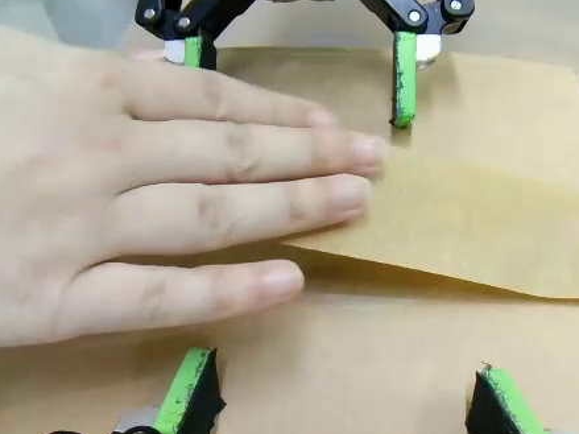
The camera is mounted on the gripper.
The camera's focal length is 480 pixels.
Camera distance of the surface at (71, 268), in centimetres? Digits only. 10.8
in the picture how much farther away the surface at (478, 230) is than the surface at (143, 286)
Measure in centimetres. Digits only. 4.7
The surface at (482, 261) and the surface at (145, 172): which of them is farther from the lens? surface at (482, 261)
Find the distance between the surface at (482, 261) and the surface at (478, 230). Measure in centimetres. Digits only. 1.3
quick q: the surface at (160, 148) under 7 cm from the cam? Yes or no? No
